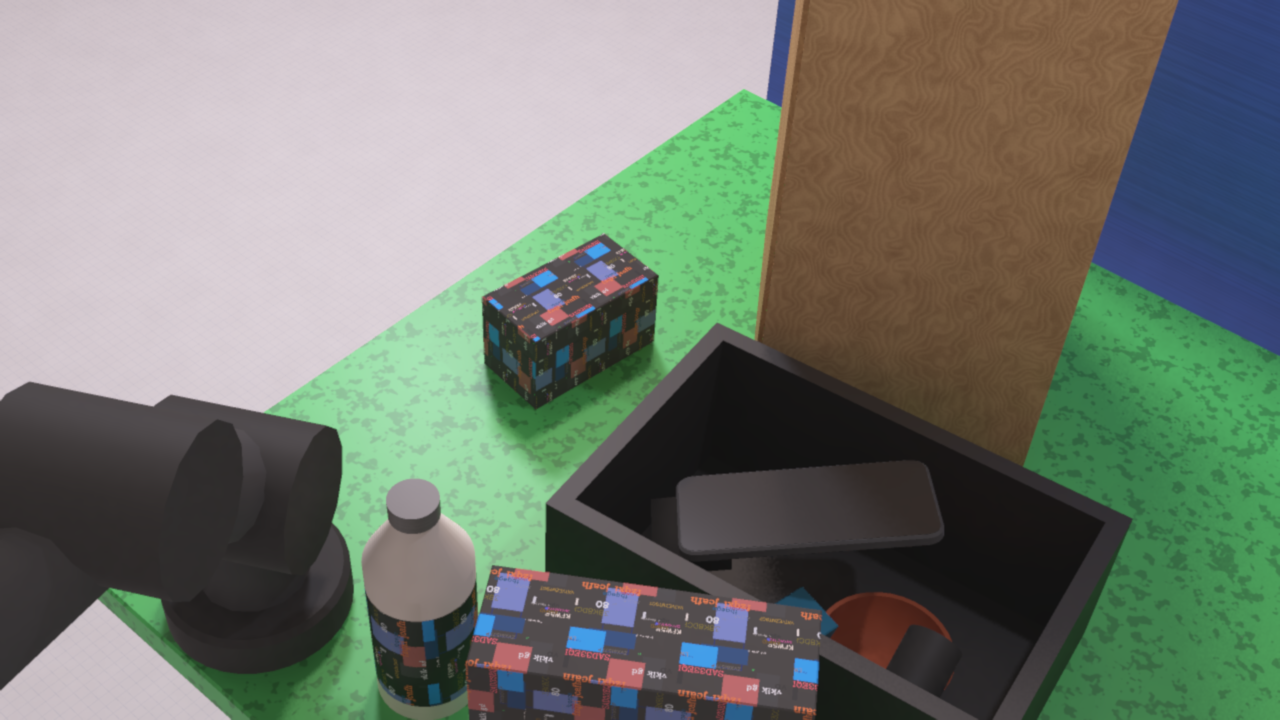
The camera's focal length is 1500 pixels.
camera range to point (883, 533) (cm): 91
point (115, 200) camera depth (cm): 243
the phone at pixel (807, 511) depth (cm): 93
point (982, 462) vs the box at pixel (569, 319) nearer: point (982, 462)
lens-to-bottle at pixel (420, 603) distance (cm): 85
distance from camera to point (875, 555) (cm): 104
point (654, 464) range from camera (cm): 101
